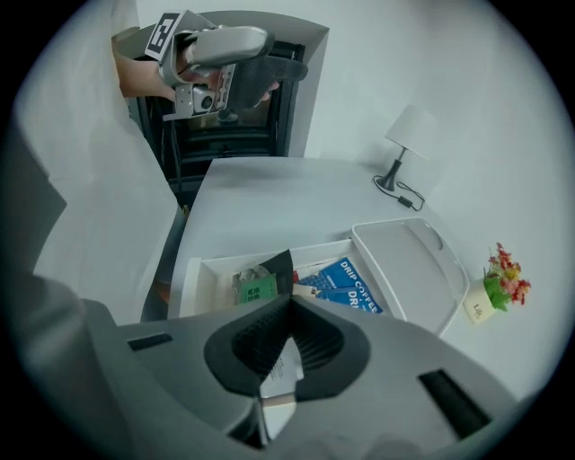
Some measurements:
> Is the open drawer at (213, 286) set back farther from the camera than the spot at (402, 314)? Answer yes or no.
Yes.
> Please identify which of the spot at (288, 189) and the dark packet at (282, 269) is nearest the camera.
The dark packet at (282, 269).
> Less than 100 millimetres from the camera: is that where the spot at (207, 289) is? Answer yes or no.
No.
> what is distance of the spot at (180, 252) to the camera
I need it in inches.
8.5 inches.
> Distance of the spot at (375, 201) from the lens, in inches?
17.1 inches.
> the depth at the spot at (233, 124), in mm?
1238 millimetres.
